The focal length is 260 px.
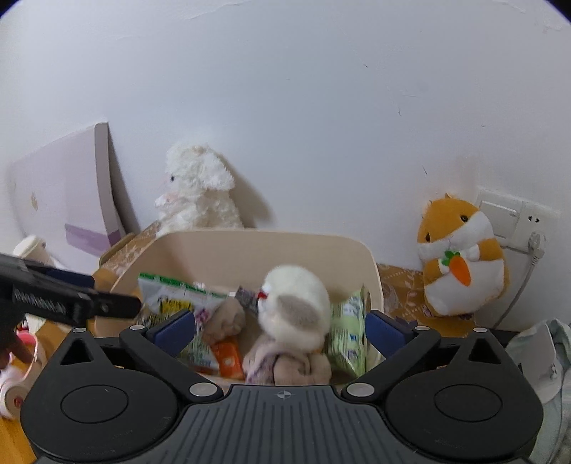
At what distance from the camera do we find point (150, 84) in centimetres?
42.1

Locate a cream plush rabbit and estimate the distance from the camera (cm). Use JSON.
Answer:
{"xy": [296, 311], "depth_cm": 23.0}

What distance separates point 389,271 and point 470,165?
0.233 m

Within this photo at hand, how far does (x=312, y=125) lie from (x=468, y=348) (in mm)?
379

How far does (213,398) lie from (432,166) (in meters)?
0.401

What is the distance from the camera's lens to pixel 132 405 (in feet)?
0.147

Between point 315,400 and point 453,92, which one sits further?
point 453,92

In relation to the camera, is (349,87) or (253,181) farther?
(253,181)

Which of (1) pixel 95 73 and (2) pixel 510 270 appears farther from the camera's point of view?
(1) pixel 95 73

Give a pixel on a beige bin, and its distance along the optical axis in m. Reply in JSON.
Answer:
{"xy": [250, 246], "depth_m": 0.364}

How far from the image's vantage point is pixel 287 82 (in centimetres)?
34.6

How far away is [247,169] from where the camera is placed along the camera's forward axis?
462mm

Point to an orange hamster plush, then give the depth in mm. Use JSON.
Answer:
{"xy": [460, 253], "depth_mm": 298}

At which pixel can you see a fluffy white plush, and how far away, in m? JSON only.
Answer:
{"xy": [196, 189], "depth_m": 0.412}

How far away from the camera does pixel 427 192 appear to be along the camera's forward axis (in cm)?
36.2

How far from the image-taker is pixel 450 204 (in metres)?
0.316

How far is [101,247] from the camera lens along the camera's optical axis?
654 millimetres

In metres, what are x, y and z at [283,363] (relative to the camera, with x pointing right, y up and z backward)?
(-0.001, -0.106, -0.231)

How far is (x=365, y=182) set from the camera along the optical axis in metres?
0.395

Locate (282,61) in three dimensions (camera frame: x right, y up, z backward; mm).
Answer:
(-2, 282, -327)

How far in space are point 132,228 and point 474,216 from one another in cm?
84.7
